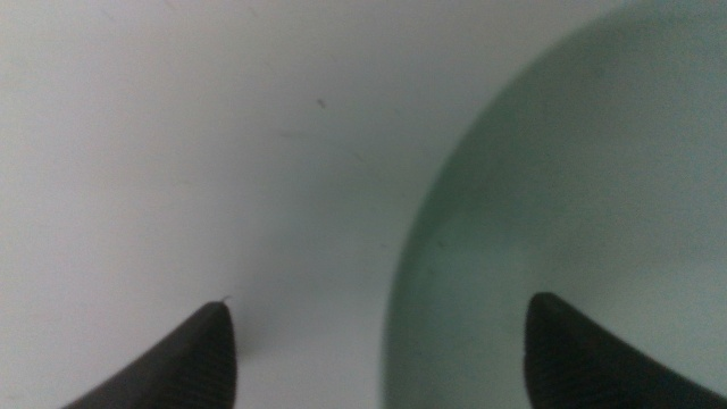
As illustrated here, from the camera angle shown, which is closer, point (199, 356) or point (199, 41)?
point (199, 356)

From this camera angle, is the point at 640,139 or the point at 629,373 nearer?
the point at 629,373

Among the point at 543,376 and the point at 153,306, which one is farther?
the point at 153,306

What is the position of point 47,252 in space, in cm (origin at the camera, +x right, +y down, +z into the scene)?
(-8.4, 1.3, 13.7)

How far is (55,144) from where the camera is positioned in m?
0.140

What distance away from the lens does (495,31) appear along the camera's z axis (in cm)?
15.7

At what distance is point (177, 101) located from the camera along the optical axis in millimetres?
145

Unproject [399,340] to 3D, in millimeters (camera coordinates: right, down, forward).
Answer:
(10, 38, 145)

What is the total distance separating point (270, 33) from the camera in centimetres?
14.9

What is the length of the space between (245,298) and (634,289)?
0.113 meters

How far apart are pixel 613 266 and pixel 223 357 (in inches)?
4.47

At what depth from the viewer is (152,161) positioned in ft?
0.468

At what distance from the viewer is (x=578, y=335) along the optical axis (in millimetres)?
95

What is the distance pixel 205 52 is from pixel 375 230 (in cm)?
7.0

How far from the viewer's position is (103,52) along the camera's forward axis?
0.143 meters

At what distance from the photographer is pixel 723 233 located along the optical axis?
156mm

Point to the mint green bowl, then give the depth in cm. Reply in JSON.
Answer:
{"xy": [568, 216], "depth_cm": 15.3}

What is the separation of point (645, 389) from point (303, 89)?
0.366 feet
